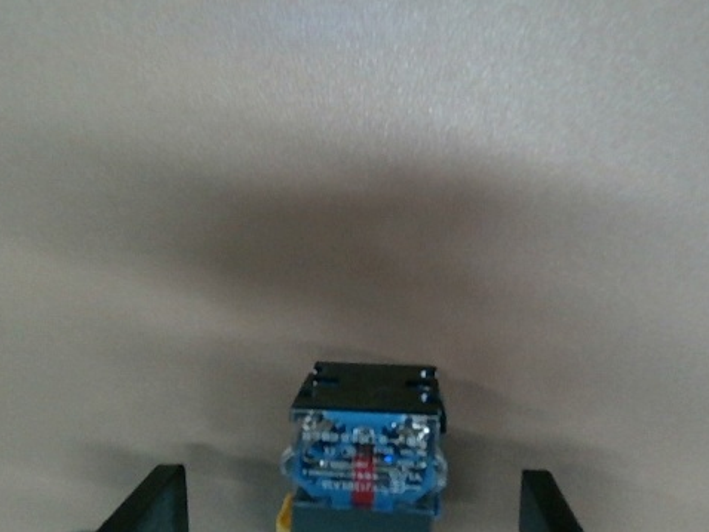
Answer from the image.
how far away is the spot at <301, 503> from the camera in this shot about 12.6 cm
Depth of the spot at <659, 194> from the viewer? about 13.3 cm
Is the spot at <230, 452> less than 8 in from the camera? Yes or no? yes
